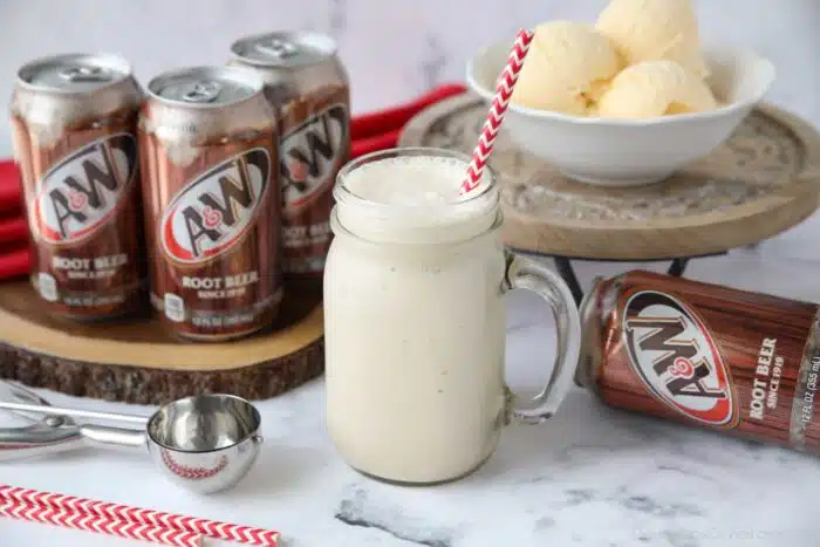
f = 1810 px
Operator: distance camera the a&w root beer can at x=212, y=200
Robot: Around 85.0 centimeters
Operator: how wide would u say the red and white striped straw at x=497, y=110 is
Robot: Around 0.6 centimeters
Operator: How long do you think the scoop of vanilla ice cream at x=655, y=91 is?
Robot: Around 5.3 centimeters
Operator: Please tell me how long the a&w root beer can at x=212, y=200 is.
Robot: Around 13.0 centimeters
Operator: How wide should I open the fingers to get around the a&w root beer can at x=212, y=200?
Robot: Around 6.3 centimeters
